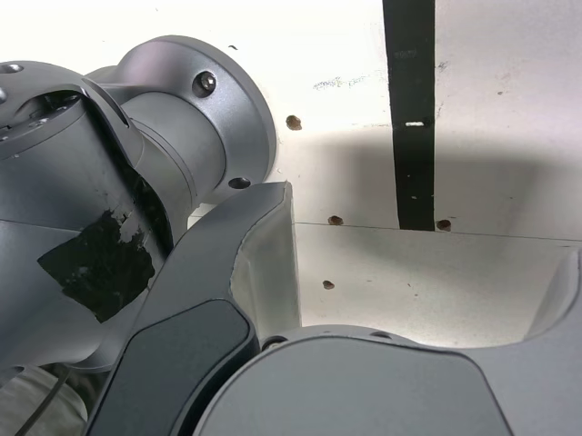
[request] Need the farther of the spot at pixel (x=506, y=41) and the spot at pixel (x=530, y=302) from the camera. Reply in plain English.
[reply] The spot at pixel (x=530, y=302) is further away.
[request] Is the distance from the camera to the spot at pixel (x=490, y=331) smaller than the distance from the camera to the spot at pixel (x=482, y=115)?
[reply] no
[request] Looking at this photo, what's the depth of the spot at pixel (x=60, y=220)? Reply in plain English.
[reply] It's 4.9 inches away.
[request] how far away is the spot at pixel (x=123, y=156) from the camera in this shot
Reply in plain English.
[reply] I'd estimate 5.4 inches.
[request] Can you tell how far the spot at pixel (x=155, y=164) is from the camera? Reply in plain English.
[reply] Somewhere near 6.0 inches.
